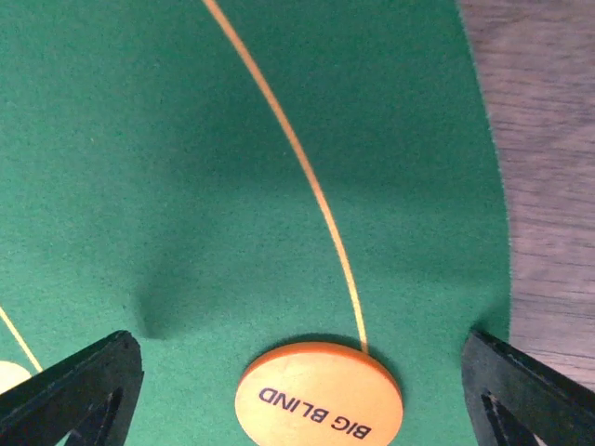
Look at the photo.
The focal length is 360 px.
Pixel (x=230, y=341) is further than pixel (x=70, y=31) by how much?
Roughly 3.1 centimetres.
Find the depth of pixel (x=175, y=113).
Roughly 7.5 centimetres.
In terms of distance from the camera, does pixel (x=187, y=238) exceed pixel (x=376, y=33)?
Yes.
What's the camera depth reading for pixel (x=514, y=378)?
Roughly 7.2 centimetres.
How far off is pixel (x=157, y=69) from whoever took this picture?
Roughly 7.1 centimetres.
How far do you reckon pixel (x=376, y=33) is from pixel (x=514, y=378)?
Roughly 7.2 centimetres.
